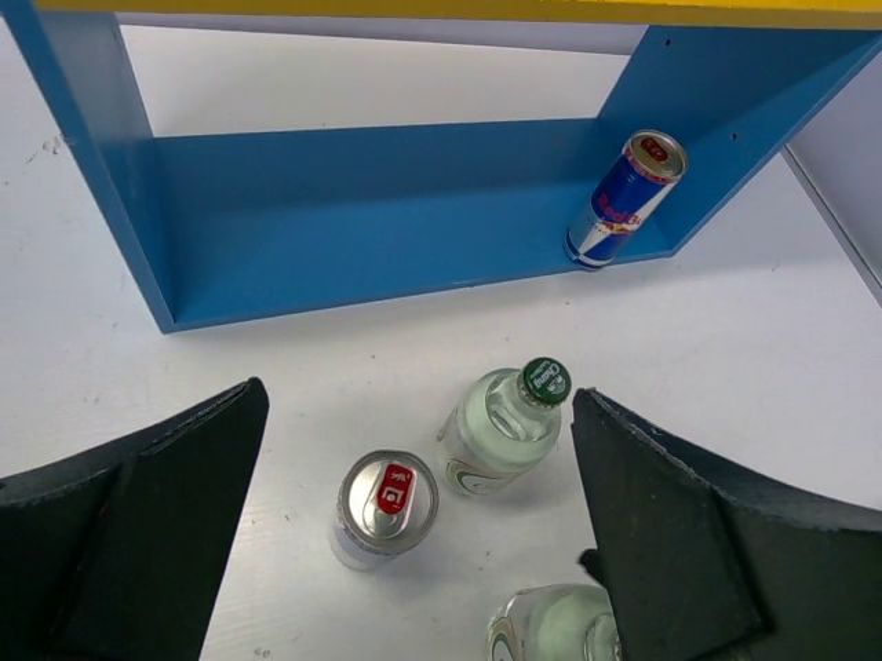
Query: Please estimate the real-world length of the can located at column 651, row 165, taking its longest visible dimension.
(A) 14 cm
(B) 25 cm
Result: A
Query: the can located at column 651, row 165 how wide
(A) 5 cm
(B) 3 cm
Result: A
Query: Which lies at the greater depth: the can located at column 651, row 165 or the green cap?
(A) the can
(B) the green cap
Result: A
